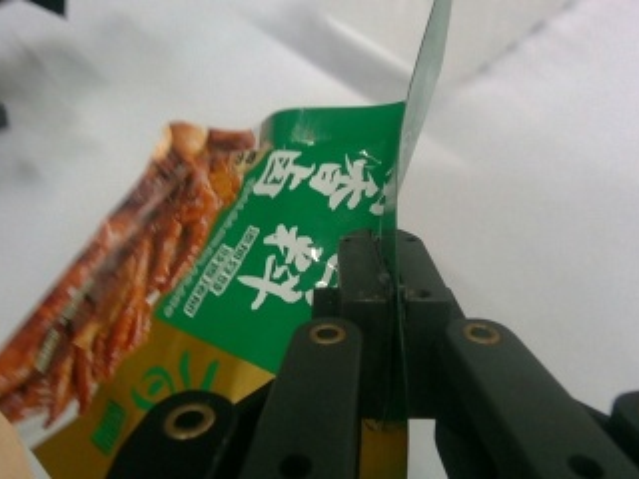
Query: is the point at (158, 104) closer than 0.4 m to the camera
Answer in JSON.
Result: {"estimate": true}
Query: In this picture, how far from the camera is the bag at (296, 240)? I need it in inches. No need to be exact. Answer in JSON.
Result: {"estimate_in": 8}
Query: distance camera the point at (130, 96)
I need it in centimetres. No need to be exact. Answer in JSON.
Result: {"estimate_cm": 29}
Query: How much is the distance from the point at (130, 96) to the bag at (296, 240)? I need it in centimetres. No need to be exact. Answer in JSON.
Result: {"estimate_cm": 17}
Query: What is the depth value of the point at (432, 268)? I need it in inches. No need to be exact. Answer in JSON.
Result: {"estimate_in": 4}
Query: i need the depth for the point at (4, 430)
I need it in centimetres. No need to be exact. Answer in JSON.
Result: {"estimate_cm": 19}
